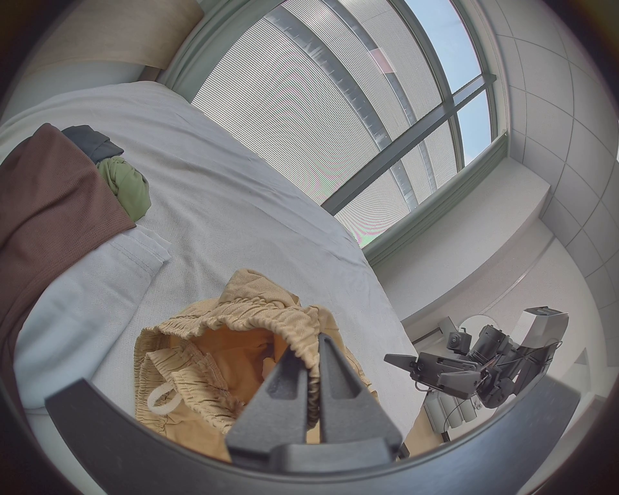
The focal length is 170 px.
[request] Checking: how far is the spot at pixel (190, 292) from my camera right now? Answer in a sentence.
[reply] Seen from the camera, the spot at pixel (190, 292) lies at a depth of 0.208 m.
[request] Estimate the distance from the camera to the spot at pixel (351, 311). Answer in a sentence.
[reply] Seen from the camera, the spot at pixel (351, 311) lies at a depth of 0.552 m.
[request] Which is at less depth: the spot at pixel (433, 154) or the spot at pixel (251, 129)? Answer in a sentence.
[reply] Of the spot at pixel (433, 154) and the spot at pixel (251, 129), the camera is closer to the spot at pixel (251, 129).
